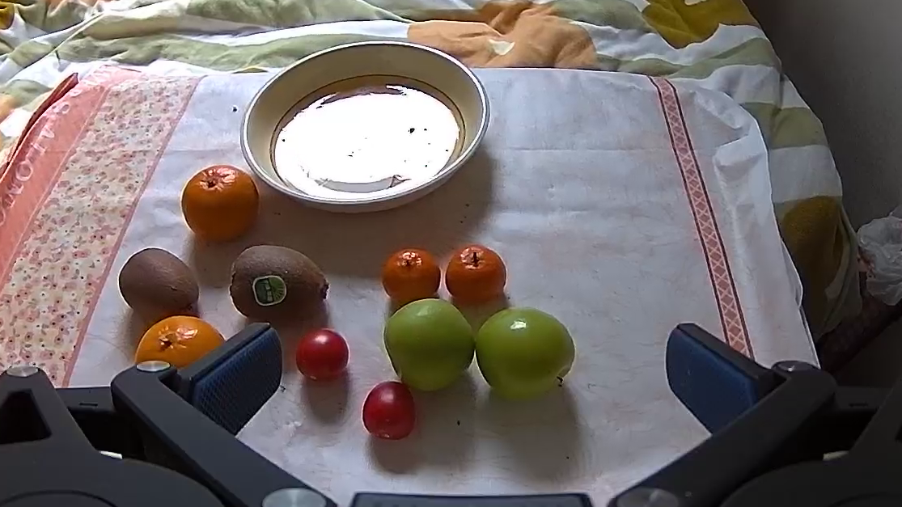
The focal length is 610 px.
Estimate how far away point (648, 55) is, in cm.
88.2
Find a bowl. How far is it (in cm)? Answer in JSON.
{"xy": [368, 125], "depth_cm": 50.7}
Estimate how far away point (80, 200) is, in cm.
45.6
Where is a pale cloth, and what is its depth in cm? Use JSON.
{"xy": [574, 188], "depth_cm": 46.7}
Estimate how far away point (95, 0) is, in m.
1.036
